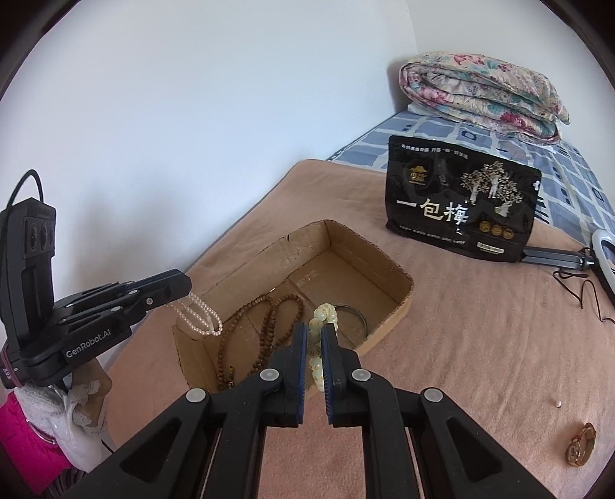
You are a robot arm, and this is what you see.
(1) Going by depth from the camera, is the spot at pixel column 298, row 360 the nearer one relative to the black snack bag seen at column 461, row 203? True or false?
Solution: true
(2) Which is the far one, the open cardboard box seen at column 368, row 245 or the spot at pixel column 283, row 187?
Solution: the spot at pixel column 283, row 187
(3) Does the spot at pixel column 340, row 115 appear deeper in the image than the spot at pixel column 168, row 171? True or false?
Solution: true
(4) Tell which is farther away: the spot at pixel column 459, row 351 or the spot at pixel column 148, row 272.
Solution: the spot at pixel column 148, row 272
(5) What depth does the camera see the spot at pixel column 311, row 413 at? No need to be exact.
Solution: 9in
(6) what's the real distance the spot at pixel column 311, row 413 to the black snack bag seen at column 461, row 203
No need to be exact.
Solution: 13in
